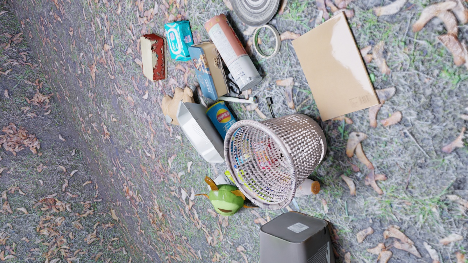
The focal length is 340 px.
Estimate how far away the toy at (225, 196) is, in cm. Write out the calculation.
Edges: (196, 194), (255, 206)
Physical span parallel to the image plane ≈ 20.8 cm
Apparent span = √((255 - 196)² + (206 - 194)²) = 60 px
Depth = focal length × physical span / apparent span = 340 × 20.8 / 60 = 117.9 cm
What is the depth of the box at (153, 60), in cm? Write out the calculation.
Edges: (153, 33), (154, 81)
Physical span parallel to the image plane ≈ 18.4 cm
Apparent span = √((154 - 153)² + (81 - 33)²) = 48 px
Depth = focal length × physical span / apparent span = 340 × 18.4 / 48 = 130.3 cm
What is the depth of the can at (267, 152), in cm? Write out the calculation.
Edges: (267, 136), (267, 169)
Physical span parallel to the image plane ≈ 9.6 cm
Apparent span = 169 - 136 = 33 px
Depth = focal length × physical span / apparent span = 340 × 9.6 / 33 = 98.9 cm
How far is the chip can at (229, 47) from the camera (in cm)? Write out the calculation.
Edges: (211, 17), (252, 87)
Physical span parallel to the image plane ≈ 22.7 cm
Apparent span = √((252 - 211)² + (87 - 17)²) = 81 px
Depth = focal length × physical span / apparent span = 340 × 22.7 / 81 = 95.3 cm
